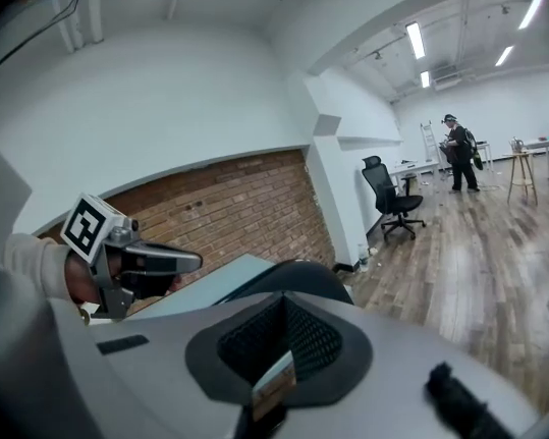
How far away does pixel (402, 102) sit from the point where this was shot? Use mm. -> Approx. 3462mm
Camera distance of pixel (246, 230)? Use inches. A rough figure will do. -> Approx. 44in
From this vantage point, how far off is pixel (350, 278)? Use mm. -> Approx. 1456mm
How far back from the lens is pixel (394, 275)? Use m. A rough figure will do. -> Approx. 1.19m
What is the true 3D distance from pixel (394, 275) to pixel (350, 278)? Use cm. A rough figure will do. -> Approx. 44cm
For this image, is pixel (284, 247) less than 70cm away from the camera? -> No
